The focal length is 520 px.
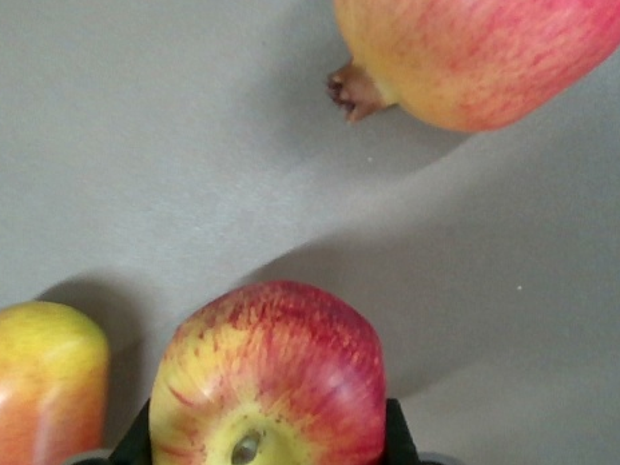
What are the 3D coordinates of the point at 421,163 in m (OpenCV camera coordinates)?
(0.040, -0.024, 0.185)

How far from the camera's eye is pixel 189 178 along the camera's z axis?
7.61 inches

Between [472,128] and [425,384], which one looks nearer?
[472,128]

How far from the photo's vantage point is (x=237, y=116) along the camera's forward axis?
189mm

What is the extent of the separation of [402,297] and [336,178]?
0.05 m

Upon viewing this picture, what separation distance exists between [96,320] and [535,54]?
6.97 inches

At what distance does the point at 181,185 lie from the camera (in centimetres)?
19.4

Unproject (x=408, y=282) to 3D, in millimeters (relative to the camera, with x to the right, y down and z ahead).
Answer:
(36, 19, 191)

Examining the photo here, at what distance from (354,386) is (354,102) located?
77 millimetres

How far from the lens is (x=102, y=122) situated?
194mm

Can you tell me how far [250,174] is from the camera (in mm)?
191

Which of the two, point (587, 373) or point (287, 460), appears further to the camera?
point (587, 373)

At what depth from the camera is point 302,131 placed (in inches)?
7.38

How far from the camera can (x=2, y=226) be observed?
20.2cm

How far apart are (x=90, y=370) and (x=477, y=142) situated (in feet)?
0.51

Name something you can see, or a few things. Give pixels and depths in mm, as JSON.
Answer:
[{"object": "apple", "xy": [266, 420], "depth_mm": 120}, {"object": "mango", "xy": [0, 405], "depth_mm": 157}]

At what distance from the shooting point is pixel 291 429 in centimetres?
12.0

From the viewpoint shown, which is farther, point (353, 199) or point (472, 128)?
point (353, 199)
